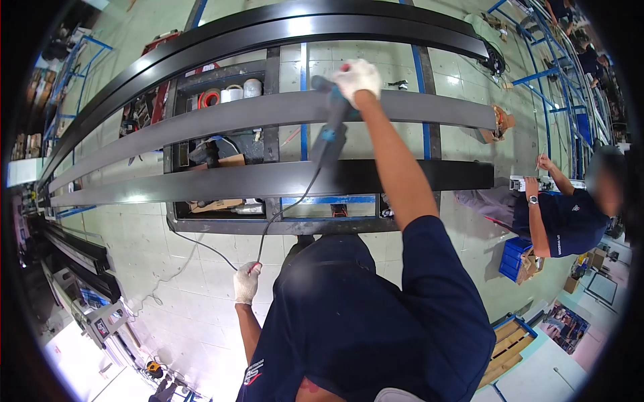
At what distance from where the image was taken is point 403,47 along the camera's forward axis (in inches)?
49.69

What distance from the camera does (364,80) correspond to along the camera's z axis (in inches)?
15.63

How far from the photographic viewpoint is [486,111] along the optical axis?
590mm

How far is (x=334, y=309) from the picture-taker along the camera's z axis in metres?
0.28

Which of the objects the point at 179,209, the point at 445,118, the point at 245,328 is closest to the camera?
the point at 245,328

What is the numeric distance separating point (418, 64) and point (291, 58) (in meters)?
1.04

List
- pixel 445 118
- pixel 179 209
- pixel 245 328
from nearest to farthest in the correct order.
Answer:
pixel 245 328, pixel 445 118, pixel 179 209

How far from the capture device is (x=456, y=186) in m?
0.60

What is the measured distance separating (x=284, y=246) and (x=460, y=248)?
4.993 feet

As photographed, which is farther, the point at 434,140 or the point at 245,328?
the point at 434,140

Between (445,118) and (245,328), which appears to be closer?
(245,328)

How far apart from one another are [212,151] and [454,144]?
66.34 inches

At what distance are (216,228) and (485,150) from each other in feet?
6.78

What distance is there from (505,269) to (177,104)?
2978 millimetres

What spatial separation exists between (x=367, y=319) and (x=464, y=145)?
1731 millimetres

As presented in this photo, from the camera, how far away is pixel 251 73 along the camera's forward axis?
24.74 inches

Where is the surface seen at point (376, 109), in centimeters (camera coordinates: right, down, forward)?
(10.9, -18.2, 39.6)

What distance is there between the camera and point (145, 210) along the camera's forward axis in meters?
1.39

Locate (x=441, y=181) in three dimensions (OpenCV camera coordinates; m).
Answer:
(0.384, -0.048, 0.596)

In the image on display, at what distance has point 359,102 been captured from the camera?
406mm

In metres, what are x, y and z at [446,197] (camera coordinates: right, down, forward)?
(0.978, 0.012, 1.441)

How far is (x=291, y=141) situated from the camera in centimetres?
137.7
